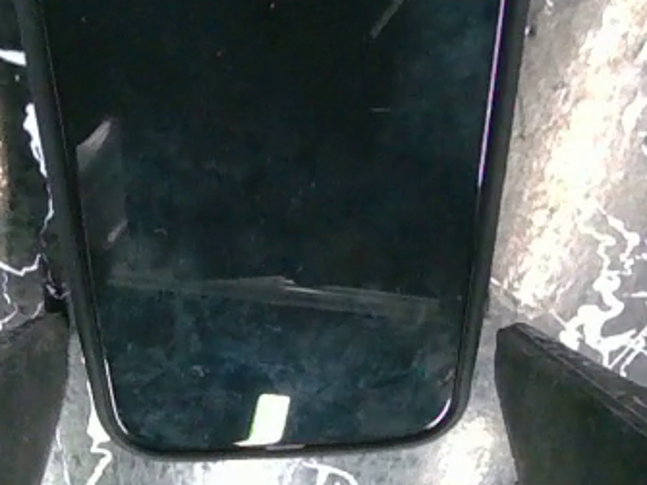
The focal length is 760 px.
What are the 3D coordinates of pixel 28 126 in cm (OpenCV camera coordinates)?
(-5.1, -2.0, 12.7)

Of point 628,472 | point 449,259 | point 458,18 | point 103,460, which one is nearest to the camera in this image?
point 628,472

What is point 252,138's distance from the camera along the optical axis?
4.81 inches

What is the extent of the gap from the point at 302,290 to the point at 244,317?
0.039 feet

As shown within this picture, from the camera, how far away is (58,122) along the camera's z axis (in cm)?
11.9

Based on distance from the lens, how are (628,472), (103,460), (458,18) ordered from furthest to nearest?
(103,460), (458,18), (628,472)

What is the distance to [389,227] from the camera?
134mm

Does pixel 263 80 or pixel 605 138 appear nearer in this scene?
pixel 263 80

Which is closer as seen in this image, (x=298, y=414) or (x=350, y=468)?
(x=298, y=414)

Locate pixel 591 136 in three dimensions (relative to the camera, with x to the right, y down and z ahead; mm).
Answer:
(49, -20, 140)

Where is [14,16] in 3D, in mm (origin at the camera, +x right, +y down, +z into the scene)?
(-49, -36, 117)

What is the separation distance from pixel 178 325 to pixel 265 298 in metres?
0.017

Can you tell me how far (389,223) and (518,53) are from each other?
0.035m

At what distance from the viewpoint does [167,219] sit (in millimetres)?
128

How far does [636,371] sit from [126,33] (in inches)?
5.16

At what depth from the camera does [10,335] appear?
12.6 centimetres

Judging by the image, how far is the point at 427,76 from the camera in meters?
0.121

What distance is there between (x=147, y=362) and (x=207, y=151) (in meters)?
0.045

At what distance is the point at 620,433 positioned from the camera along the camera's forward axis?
97 mm

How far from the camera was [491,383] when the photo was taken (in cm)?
16.9

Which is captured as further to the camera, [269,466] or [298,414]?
[269,466]

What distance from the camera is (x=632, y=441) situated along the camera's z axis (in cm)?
9.4

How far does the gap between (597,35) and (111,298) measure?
9.7cm
